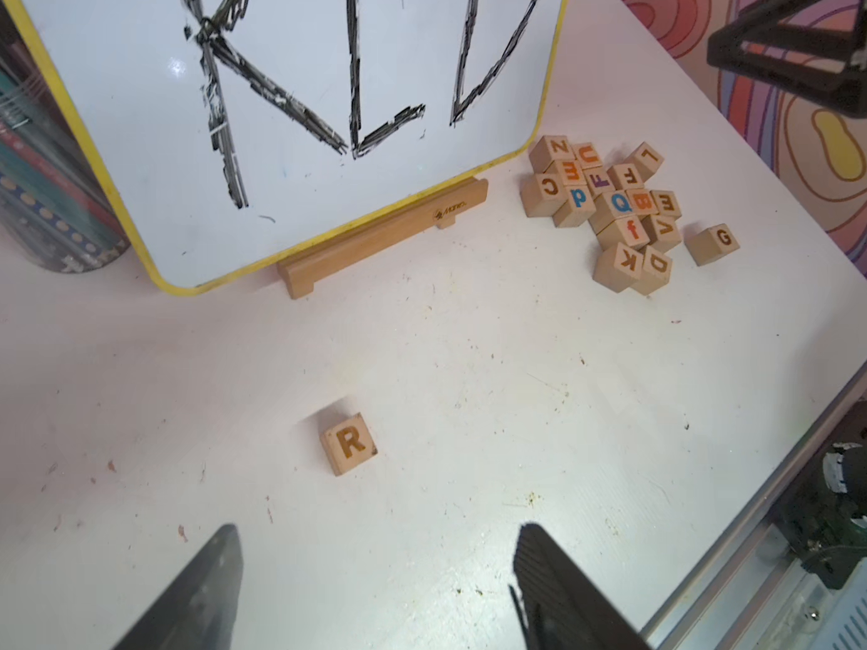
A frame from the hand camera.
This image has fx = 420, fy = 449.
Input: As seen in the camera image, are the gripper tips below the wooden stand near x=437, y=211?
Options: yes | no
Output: yes
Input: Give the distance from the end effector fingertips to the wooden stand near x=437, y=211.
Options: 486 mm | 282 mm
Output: 282 mm
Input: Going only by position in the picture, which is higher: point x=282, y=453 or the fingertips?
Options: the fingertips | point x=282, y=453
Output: point x=282, y=453
